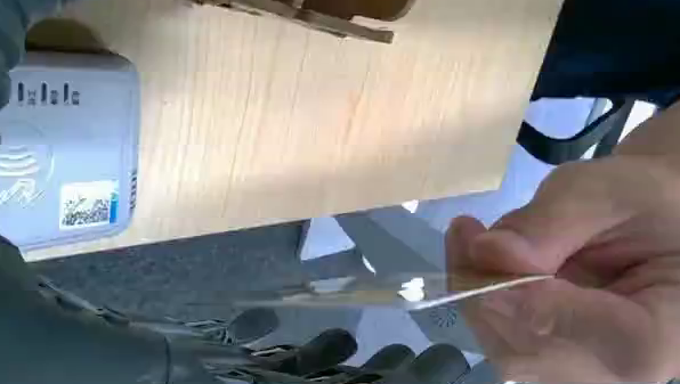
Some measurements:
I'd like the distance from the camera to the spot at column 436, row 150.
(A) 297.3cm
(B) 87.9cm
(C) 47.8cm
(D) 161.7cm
(C)
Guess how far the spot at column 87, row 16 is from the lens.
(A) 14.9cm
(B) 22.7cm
(B)
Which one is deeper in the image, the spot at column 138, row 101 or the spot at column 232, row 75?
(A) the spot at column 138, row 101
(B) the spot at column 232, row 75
(B)
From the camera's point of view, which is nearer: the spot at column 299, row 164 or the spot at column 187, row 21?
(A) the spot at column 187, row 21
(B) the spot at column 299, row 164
(A)
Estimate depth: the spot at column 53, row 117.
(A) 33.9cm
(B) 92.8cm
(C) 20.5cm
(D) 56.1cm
(C)
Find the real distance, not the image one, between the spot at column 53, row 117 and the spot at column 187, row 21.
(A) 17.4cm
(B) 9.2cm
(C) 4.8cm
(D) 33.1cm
(B)
